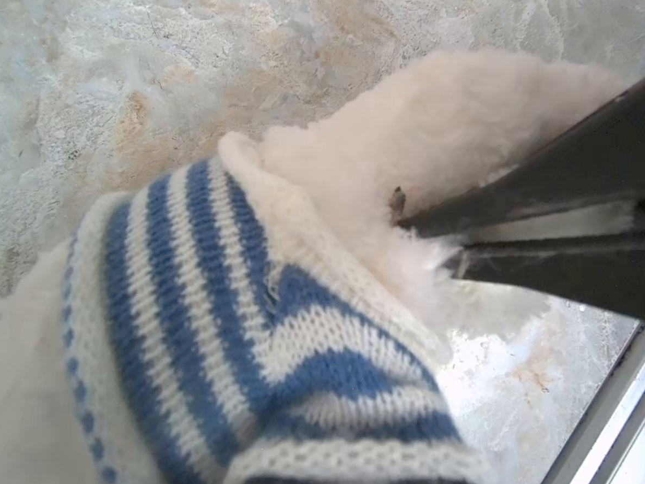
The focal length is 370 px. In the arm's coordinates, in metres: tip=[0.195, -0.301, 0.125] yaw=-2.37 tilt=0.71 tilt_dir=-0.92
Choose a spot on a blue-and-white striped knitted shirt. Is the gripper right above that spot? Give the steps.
Blue-and-white striped knitted shirt: pixel (244, 358)
Spot straight below the gripper: (352, 426)
Error right in the image ≈ -0.024 m
Error up in the image ≈ 0.018 m
Image right, in the arm's axes = (cos(yaw), sin(yaw)) = (cos(-2.37), sin(-2.37)) = (-0.717, -0.697)
Image up, in the arm's axes = (-sin(yaw), cos(yaw)) = (0.697, -0.717)
Move = error right · image right + error up · image up = -0.024 · (-0.717, -0.697) + 0.018 · (0.697, -0.717) = (0.030, 0.004) m
New position = tip + move = (0.195, -0.301) + (0.030, 0.004) = (0.225, -0.297) m
Distance to move = √(0.030² + 0.004²) = 0.030 m
Lined up (within 0.02 m)? 0.030 ≥ 0.02, so no
